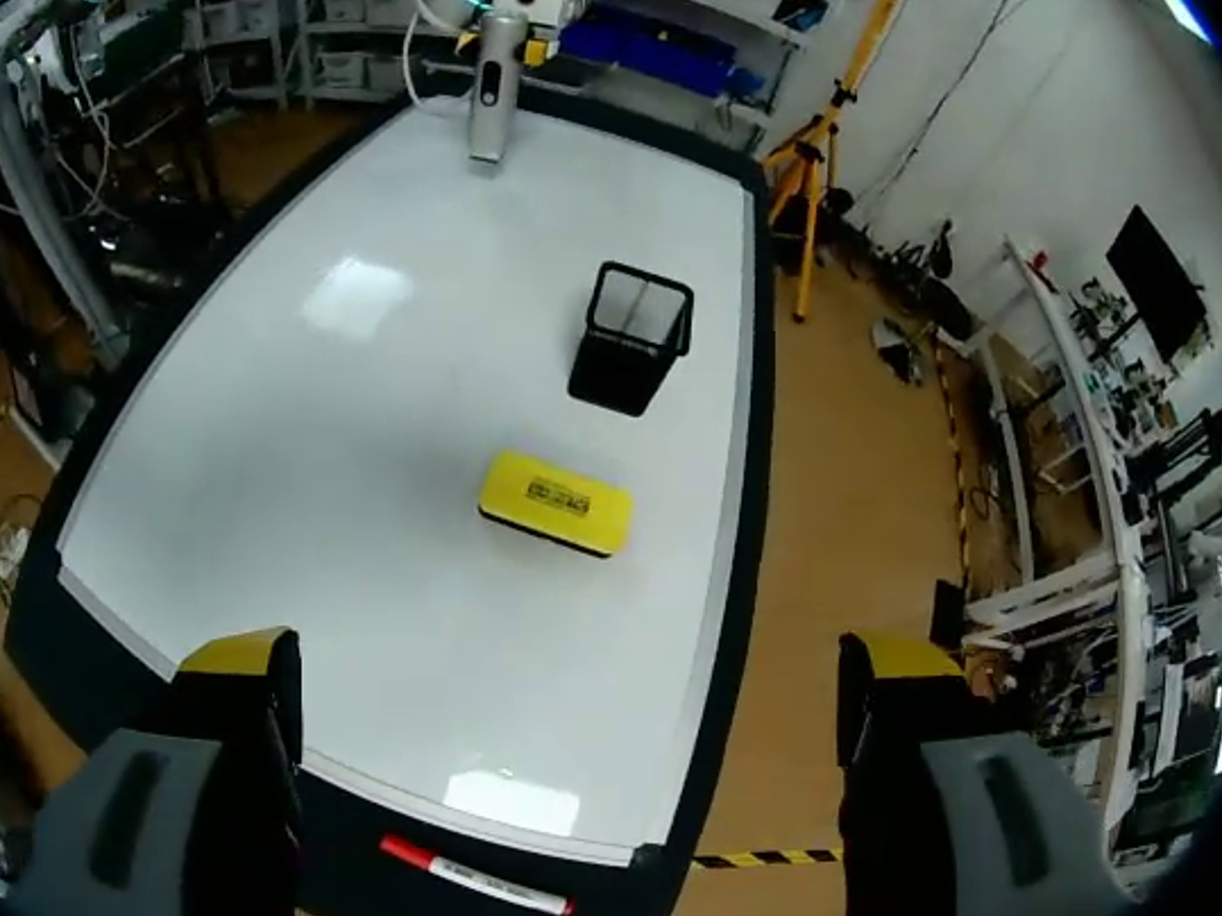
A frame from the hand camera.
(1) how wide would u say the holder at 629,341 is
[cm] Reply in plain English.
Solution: To grasp the holder at 629,341, the gripper must open about 7.3 cm.
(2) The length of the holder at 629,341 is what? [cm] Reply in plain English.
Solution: In the real world, the longest dimension of the holder at 629,341 is about 11.9 cm.
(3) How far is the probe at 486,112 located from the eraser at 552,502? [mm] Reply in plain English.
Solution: The estimated distance from the eraser at 552,502 to the probe at 486,112 is 426 mm.
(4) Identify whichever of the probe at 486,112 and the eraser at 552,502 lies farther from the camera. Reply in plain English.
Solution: Between the eraser at 552,502 and the probe at 486,112, the one that lies farther from the camera is the probe.
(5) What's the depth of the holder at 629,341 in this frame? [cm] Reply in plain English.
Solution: The camera is separated from the holder at 629,341 by 33.9 cm.
